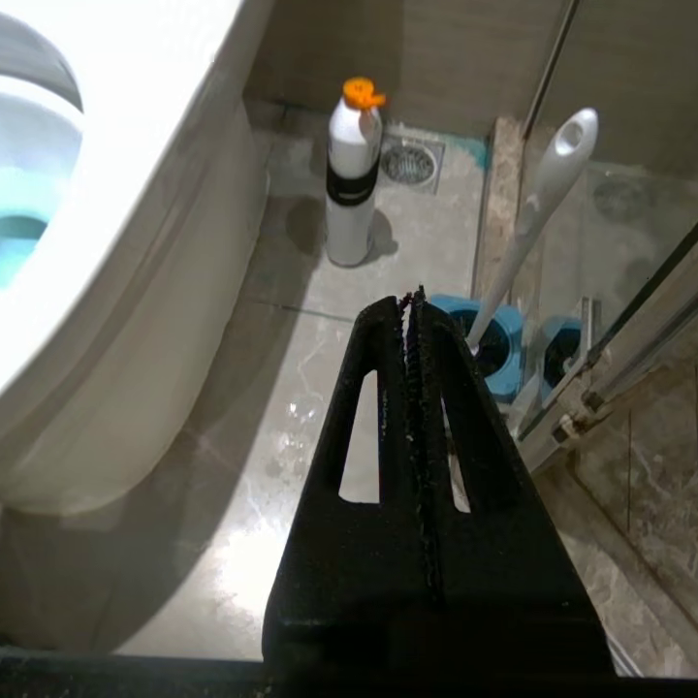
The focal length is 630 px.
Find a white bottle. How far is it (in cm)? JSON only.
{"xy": [353, 119], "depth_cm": 64.4}
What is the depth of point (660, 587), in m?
0.653
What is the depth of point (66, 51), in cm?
44.2
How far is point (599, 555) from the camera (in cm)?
65.3
